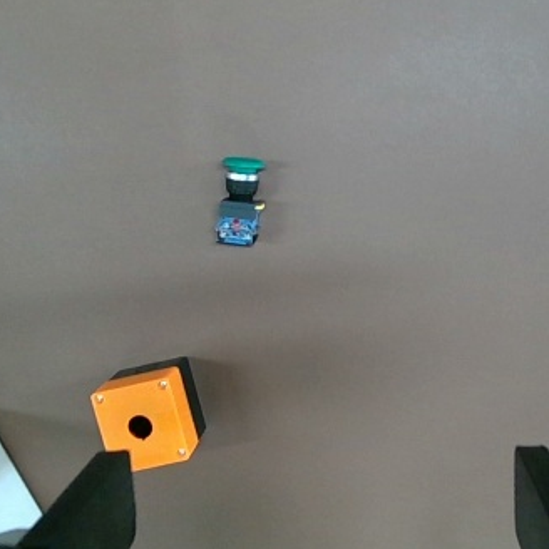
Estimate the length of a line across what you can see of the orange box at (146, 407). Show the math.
Physical size ≈ 8.8 cm
Endpoints: (136, 368), (162, 464)
Size in the image = √((162 − 136)² + (464 − 368)²) = 99 px
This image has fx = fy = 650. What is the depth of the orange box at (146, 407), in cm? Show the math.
Distance = focal length × physical size ÷ size in the image = 650 × 8.8 ÷ 99 = 57.8 cm
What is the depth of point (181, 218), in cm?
61.1
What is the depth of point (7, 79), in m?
0.60
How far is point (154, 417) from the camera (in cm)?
56.8
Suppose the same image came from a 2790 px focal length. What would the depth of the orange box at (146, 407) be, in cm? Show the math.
Distance = focal length × physical size ÷ size in the image = 2790 × 8.8 ÷ 99 = 248.0 cm
